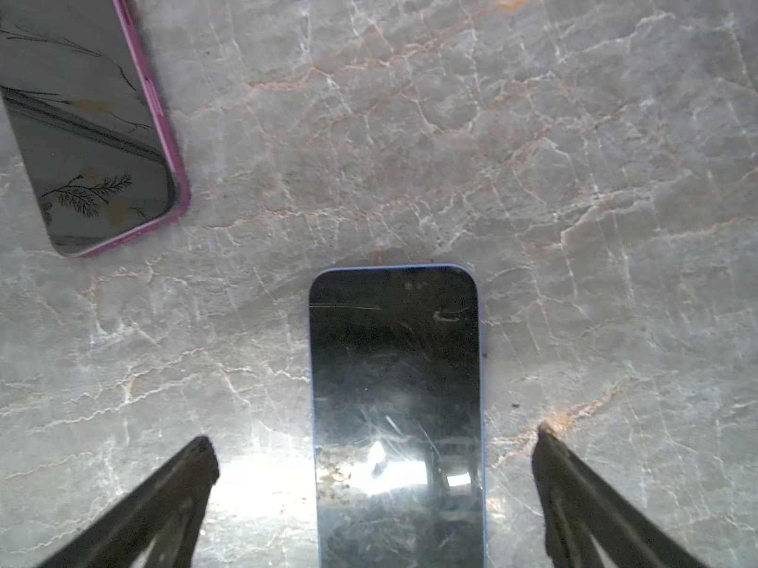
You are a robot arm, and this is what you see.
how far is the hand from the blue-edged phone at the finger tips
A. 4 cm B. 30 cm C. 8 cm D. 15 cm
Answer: A. 4 cm
